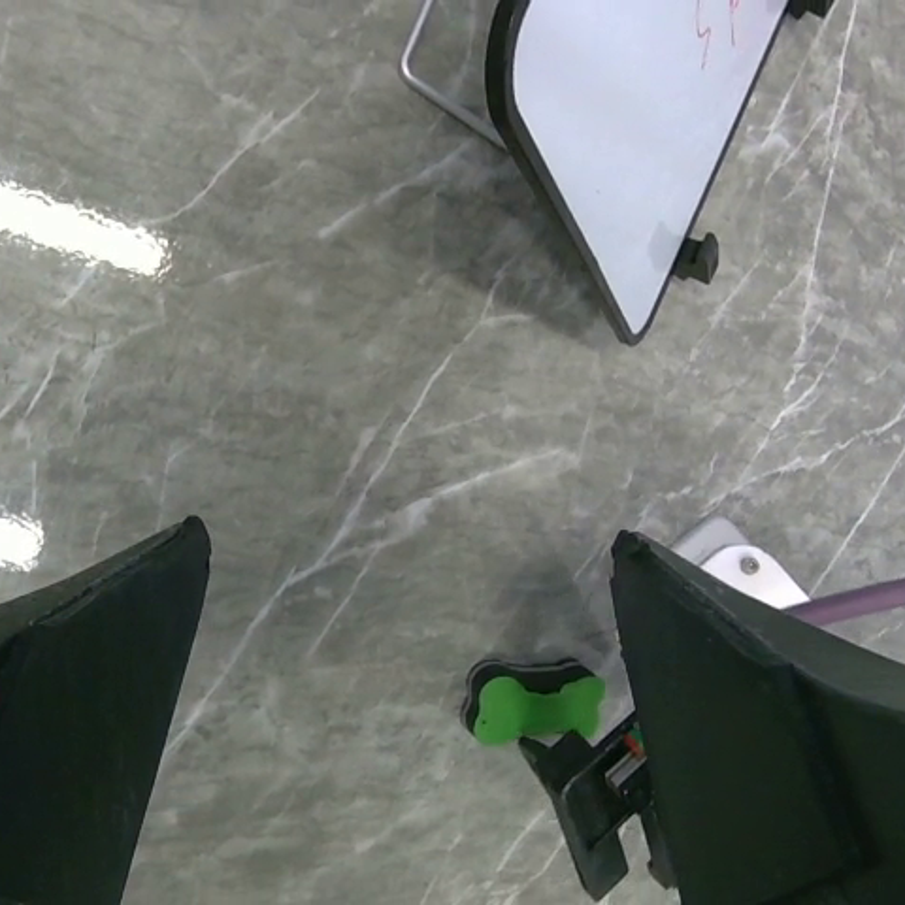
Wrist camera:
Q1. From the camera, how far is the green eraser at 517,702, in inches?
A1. 14.3 in or so.

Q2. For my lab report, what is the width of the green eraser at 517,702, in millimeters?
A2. About 34 mm across.

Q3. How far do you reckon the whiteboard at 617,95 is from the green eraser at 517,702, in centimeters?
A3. My estimate is 27.0 cm.

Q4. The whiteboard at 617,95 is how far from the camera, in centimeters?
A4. Looks like 22.7 cm.

